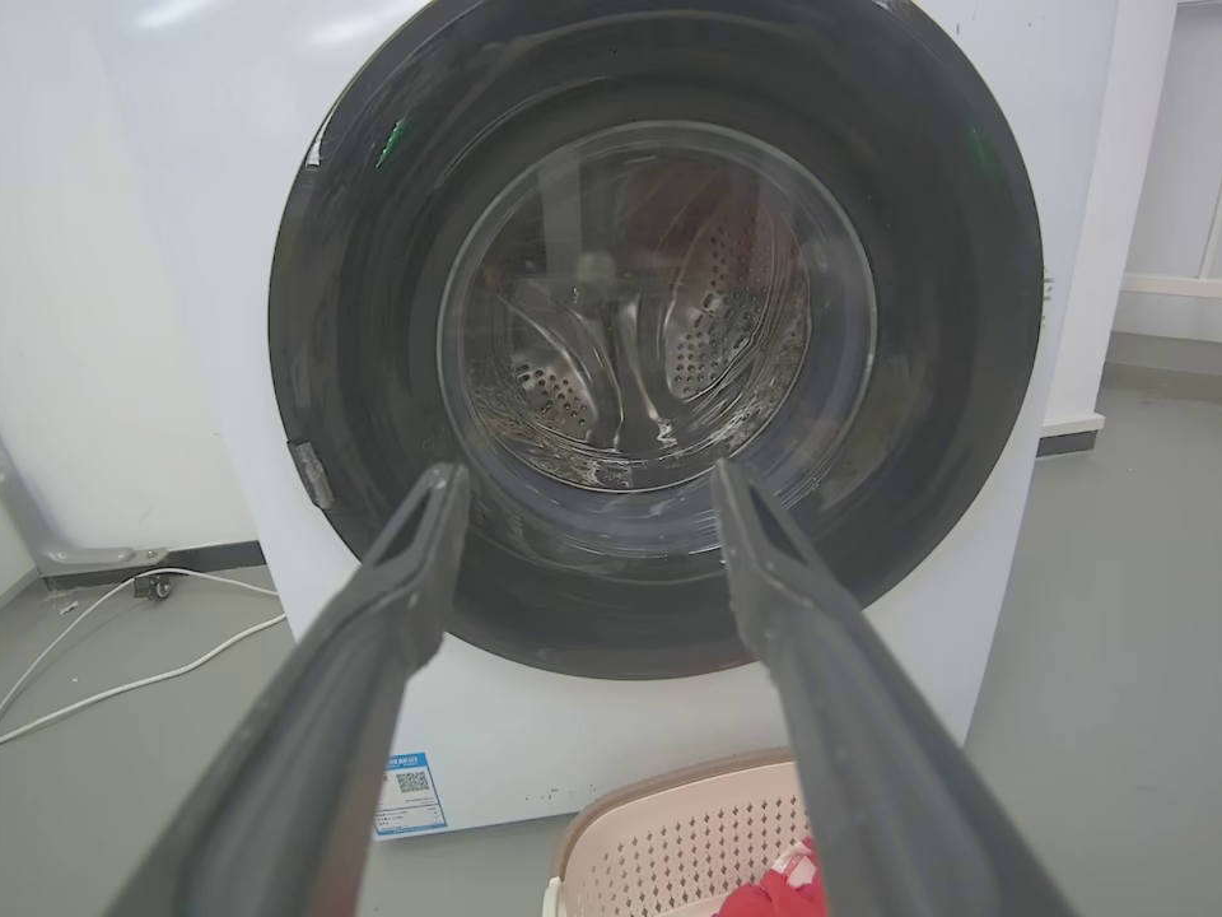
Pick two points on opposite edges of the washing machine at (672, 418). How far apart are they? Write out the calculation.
True size ≈ 60.3 cm
Opposite edges: (218, 418), (1039, 418)
Size in pixels = 1039 − 218 = 821 px
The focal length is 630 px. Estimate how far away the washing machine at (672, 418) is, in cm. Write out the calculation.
Distance = focal length × true size / size in pixels = 630 × 60.3 / 821 = 46.3 cm
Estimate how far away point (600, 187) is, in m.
0.405
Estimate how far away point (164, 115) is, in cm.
34.4
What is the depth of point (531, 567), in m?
0.468
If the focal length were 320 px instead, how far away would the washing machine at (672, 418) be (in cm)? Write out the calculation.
Distance = focal length × true size / size in pixels = 320 × 60.3 / 821 = 23.5 cm
